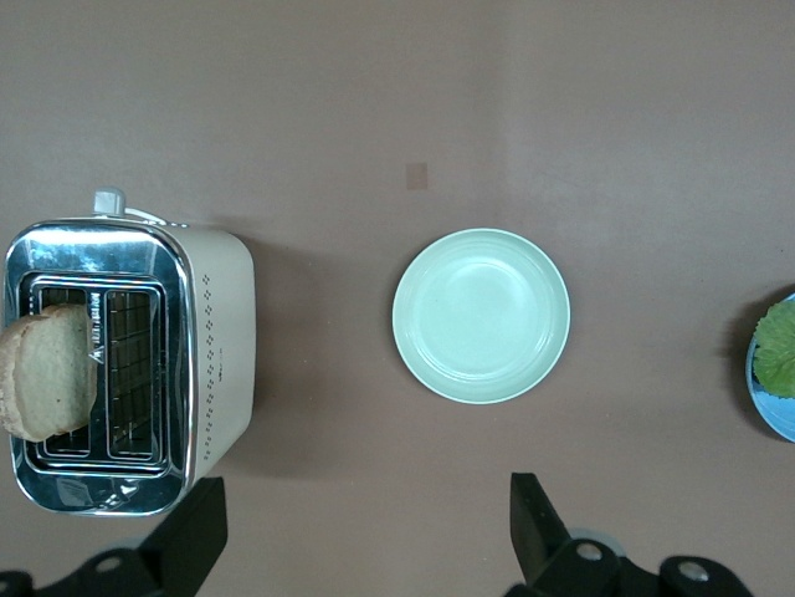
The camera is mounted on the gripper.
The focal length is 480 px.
<question>To reach the pale mint-green plate seen at (481, 311), does the toaster need to go left or right, judging by the image?</question>
<answer>Right</answer>
<question>In the picture, would the pale mint-green plate seen at (481, 311) be moved right or left to get to the bread slice?</question>
<answer>Left</answer>
<question>Which is true of the pale mint-green plate seen at (481, 311) compared with the toaster: it is farther from the camera, or it is closer to the camera?</question>
<answer>Farther</answer>
<question>Look at the pale mint-green plate seen at (481, 311). Is the bread slice farther from the camera than that, or closer?</question>
<answer>Closer</answer>
<question>For grasp planning: is the width of the pale mint-green plate seen at (481, 311) more than 46 centimeters? (yes/no)</question>
<answer>No</answer>
